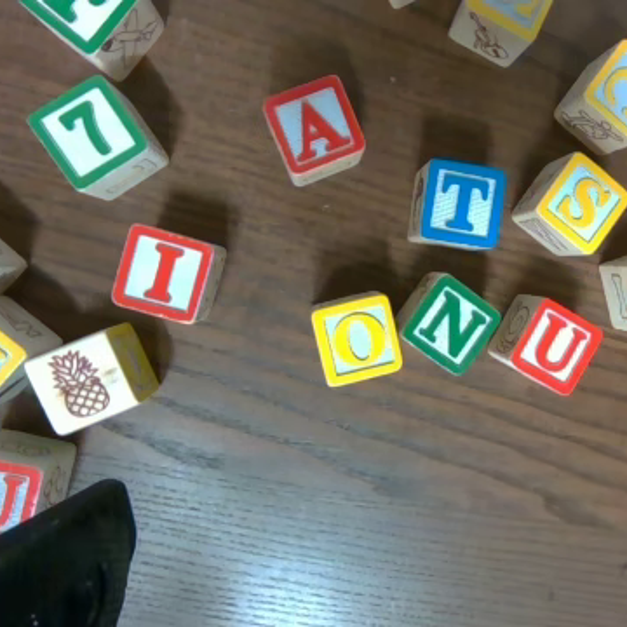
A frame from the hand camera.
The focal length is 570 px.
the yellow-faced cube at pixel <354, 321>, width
2.9 centimeters

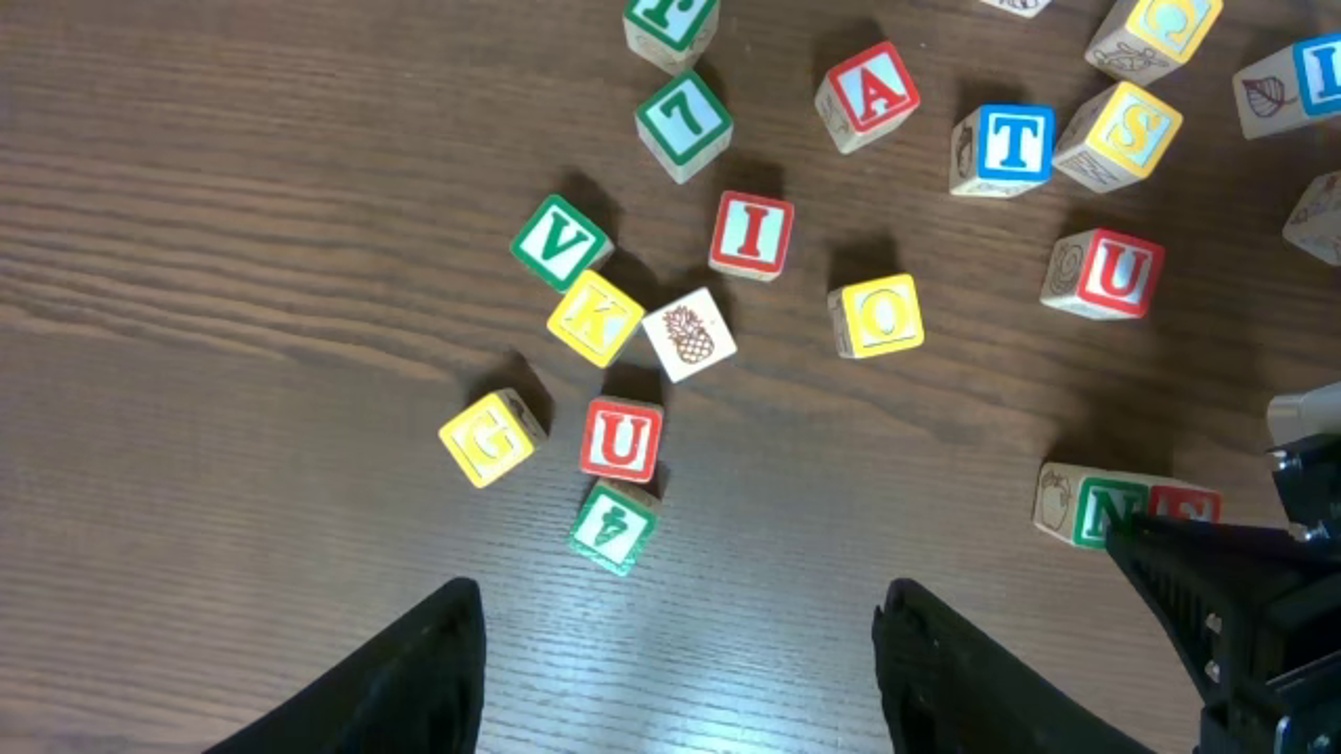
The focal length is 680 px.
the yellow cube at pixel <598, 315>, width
3.0 centimeters

